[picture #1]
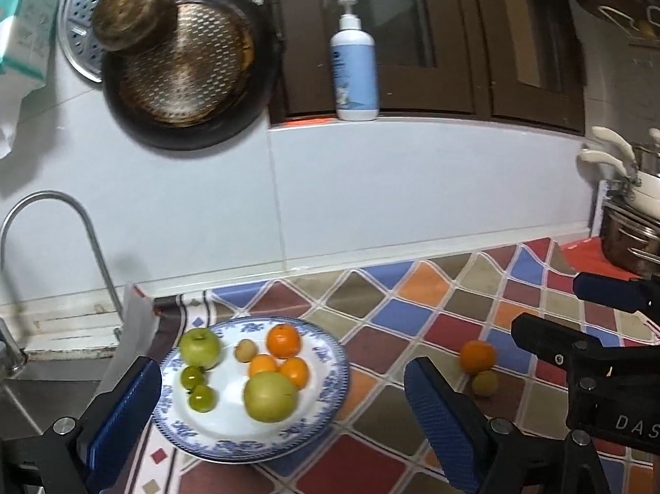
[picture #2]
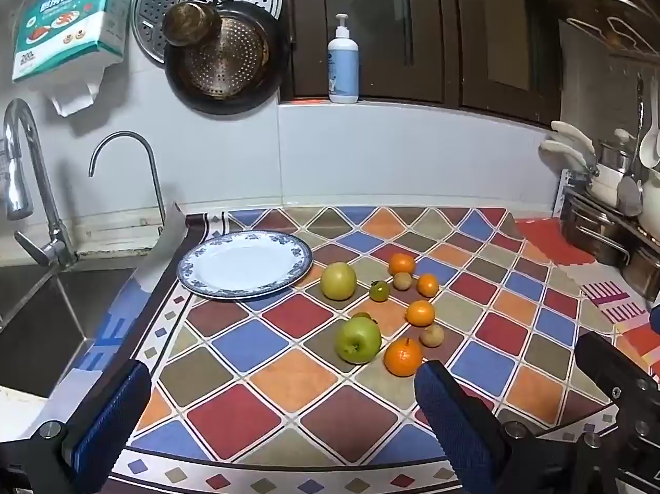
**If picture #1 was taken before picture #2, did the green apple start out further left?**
Yes

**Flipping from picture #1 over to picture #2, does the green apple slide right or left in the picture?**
Right

